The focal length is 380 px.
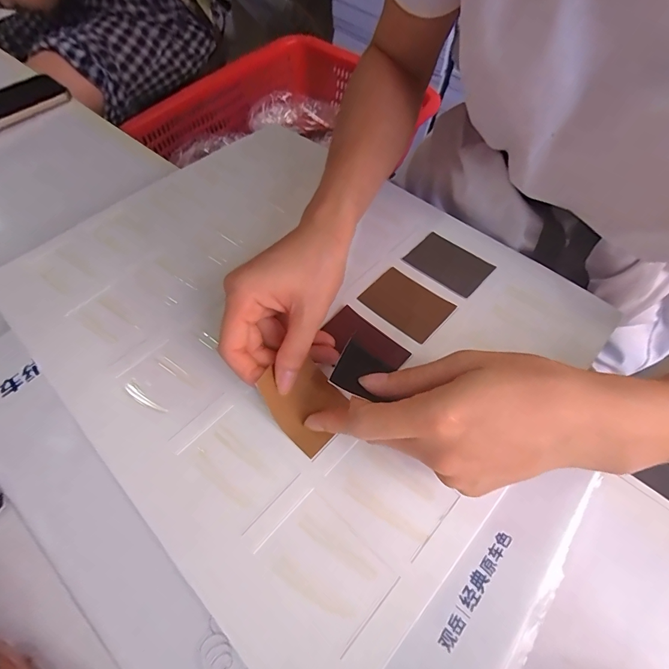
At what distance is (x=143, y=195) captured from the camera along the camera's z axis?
1.283 ft

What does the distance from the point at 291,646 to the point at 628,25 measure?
35.7 cm

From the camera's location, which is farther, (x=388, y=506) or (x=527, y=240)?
(x=527, y=240)

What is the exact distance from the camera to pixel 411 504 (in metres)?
0.236

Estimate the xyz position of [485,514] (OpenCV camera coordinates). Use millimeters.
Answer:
(92, 110, 230)

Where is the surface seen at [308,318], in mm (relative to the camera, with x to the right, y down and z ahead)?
(-17, -11, 246)

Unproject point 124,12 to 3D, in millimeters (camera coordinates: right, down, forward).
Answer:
(-399, -612, 720)

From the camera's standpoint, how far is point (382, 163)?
318 mm

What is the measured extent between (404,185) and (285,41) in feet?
1.700

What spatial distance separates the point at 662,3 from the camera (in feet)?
0.557

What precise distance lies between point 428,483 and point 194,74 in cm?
99.5

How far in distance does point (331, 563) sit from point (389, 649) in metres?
0.050

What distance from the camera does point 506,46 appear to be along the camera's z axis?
0.744ft

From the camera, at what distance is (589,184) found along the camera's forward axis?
0.856ft

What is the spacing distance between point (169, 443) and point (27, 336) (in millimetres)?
161

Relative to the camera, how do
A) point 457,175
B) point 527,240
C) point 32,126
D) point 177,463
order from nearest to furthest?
point 177,463 → point 527,240 → point 457,175 → point 32,126

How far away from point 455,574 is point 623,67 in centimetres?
28.7

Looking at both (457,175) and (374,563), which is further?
(457,175)

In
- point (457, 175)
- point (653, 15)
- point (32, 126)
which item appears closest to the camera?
point (653, 15)

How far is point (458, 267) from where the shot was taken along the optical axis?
336 mm

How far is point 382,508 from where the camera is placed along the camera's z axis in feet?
0.776

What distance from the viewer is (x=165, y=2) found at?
73.9cm

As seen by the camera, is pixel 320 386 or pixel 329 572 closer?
pixel 329 572
